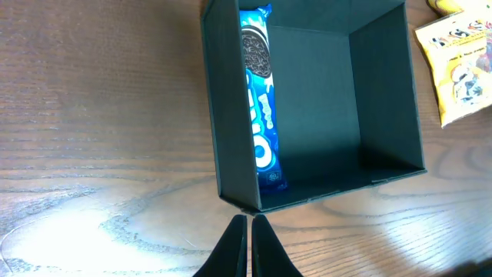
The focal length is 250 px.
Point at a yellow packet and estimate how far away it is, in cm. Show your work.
Pixel: (455, 39)
Endpoints: (450, 15), (476, 111)
Apparent size = sqrt((476 - 450)^2 + (111 - 15)^2) = 99 px
Physical size ≈ 15.6 cm
Depth = focal length * physical size / apparent size = 250 * 15.6 / 99 = 39.4 cm
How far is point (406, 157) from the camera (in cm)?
28.1
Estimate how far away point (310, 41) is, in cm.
30.3
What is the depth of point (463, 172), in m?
0.424
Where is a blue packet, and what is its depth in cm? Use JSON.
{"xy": [272, 183], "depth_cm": 22.9}
